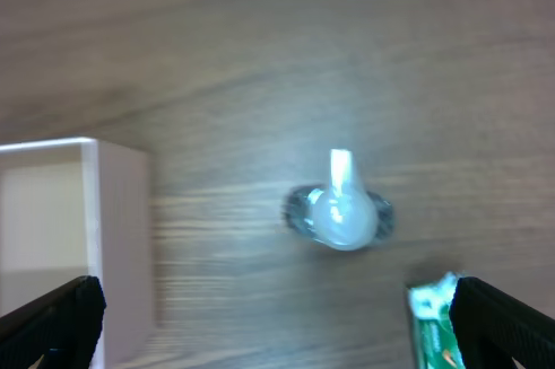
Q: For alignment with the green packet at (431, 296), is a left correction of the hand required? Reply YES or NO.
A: NO
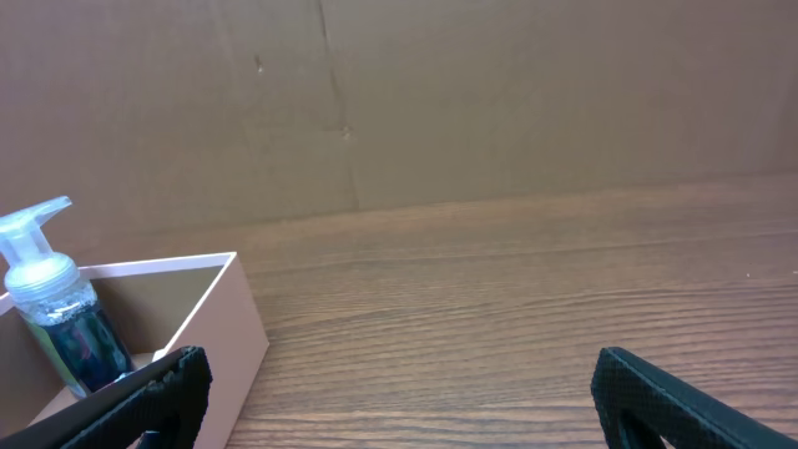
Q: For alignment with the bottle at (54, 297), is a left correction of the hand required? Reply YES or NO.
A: YES
